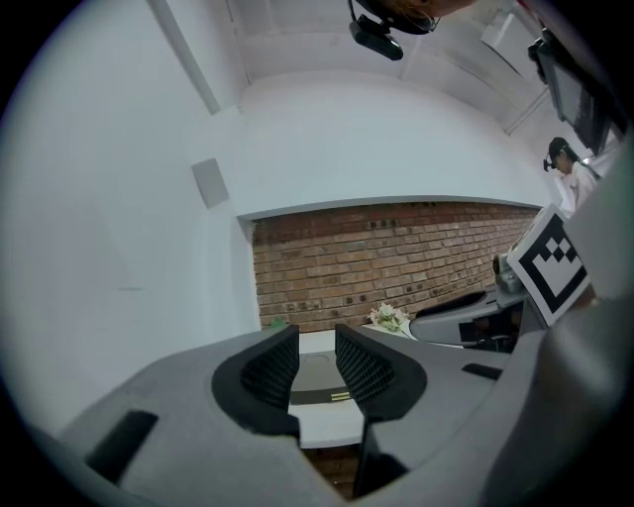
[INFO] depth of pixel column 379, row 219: 34.0 in.
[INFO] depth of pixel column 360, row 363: 3.0 in.
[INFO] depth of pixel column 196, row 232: 22.6 in.
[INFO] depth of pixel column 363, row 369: 2.9 in.
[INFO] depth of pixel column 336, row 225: 33.8 in.
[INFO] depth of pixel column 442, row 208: 34.5 in.
